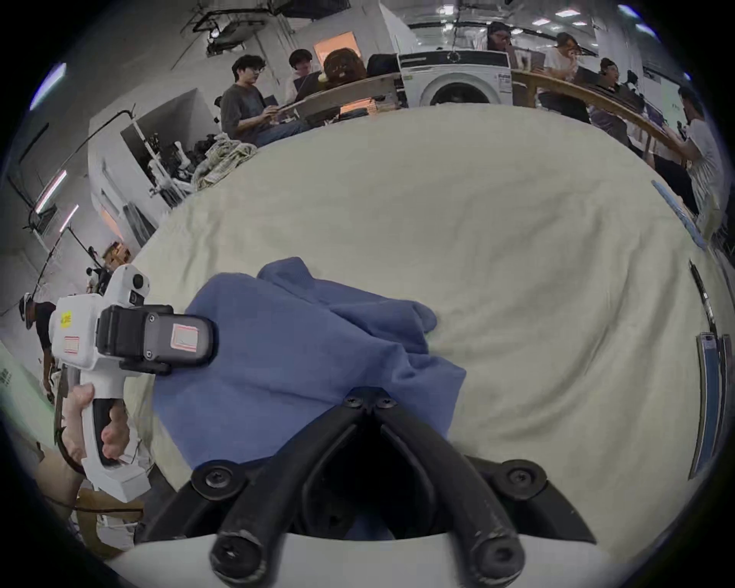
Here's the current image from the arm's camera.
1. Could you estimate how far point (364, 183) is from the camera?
0.26 m
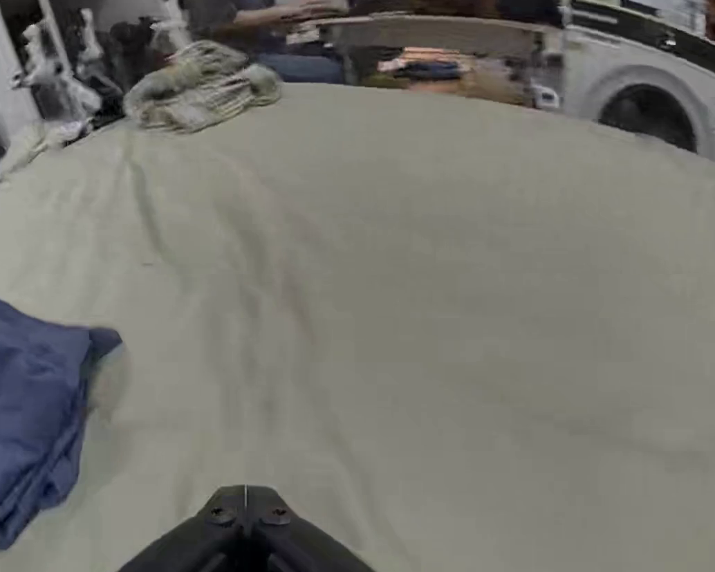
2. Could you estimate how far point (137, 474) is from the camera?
0.17 m
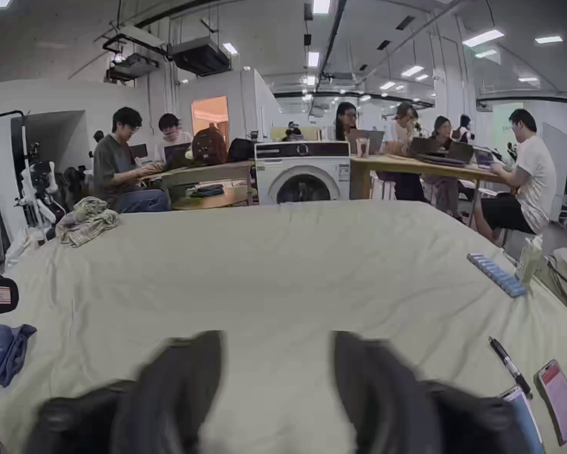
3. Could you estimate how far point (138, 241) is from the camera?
0.67 m
